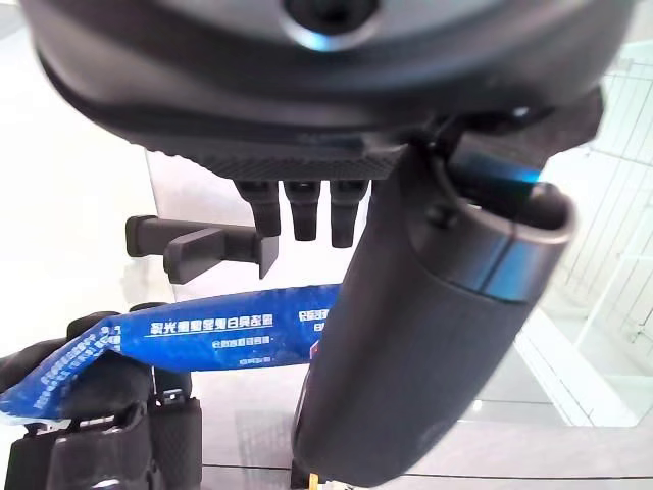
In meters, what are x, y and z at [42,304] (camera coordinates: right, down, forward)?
(-0.339, 0.059, 0.362)

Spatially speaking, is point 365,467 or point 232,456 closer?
point 365,467

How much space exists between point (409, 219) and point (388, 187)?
0.42 inches

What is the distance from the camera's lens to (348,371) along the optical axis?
0.067 meters

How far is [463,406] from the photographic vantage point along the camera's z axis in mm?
68

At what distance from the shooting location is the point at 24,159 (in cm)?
28.9

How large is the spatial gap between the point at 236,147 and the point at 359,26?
0.031 metres

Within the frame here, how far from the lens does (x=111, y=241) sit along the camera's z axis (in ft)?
1.332

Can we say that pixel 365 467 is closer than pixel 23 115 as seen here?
Yes

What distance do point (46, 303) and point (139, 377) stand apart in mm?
344

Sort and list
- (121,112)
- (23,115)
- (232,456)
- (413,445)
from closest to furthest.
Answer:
1. (121,112)
2. (413,445)
3. (23,115)
4. (232,456)

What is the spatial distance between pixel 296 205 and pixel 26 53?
30.7 centimetres

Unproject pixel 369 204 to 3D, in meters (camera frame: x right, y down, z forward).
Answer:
(0.009, -0.011, 0.069)

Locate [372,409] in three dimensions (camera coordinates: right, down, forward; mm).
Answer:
(10, 34, 68)

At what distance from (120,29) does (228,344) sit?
10.1 cm

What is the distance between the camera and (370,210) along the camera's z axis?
0.067 m

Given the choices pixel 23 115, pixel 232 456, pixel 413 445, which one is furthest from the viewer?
pixel 232 456

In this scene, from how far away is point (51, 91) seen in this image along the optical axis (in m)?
0.288

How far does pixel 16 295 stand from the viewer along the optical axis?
34.7cm

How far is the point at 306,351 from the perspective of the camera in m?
0.118

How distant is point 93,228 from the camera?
0.368m

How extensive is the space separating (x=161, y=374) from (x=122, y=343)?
0.129ft
